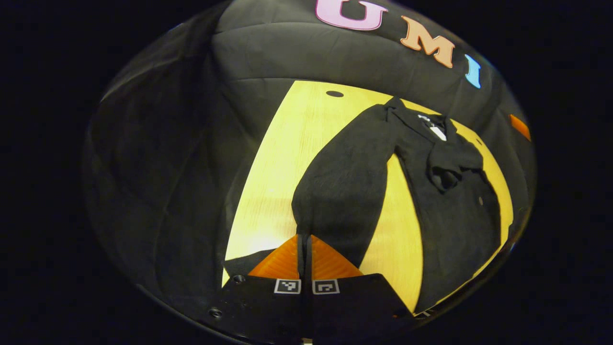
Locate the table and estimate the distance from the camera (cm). (287, 157), 22 centimeters
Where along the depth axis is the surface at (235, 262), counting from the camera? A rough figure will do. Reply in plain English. It's about 12 centimeters away.
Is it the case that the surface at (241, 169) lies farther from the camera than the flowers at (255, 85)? This photo doesn't show any flowers.
